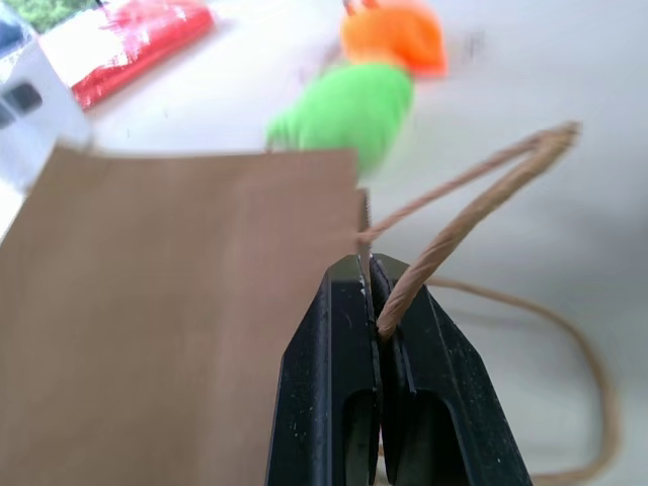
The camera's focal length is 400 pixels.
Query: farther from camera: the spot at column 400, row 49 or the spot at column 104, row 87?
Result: the spot at column 104, row 87
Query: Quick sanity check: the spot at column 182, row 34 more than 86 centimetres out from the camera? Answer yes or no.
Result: no
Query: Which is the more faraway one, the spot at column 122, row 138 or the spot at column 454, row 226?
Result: the spot at column 122, row 138
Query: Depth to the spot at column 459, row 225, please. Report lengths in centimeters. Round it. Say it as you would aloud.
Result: six centimetres
